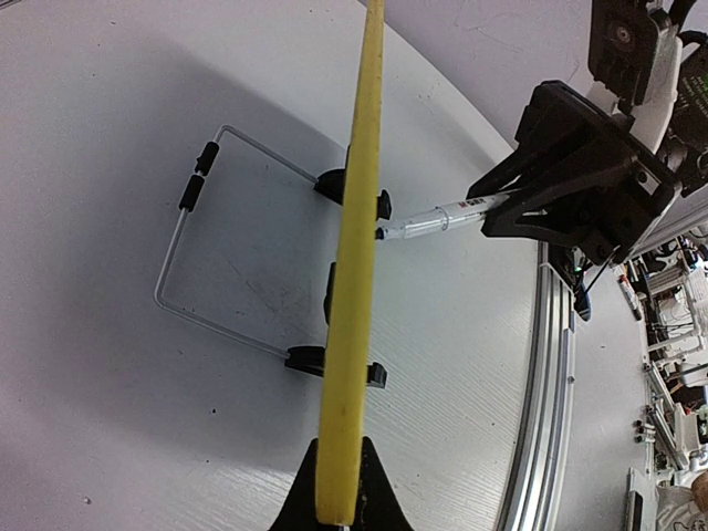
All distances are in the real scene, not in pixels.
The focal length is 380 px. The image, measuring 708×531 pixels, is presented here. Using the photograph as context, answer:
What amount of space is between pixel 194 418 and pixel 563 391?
1.445 ft

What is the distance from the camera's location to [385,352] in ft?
0.992

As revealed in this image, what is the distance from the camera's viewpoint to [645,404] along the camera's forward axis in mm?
632

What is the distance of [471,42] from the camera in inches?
23.62

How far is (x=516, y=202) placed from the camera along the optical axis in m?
0.153

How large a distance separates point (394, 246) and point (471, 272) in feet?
0.383

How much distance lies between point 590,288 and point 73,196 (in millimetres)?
750

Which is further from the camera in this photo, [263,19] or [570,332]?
[570,332]

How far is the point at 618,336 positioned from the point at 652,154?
671 millimetres

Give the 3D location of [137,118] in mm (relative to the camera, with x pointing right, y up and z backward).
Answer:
(-166, 112, -257)

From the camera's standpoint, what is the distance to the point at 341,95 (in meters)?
0.417

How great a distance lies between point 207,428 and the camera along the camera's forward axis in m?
0.203

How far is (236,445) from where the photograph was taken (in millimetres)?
209

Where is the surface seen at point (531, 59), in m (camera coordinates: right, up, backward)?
(0.349, 0.372, -0.576)

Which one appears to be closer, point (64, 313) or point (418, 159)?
point (64, 313)

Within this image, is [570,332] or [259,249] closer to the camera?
[259,249]

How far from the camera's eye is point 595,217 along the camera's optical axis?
176 millimetres

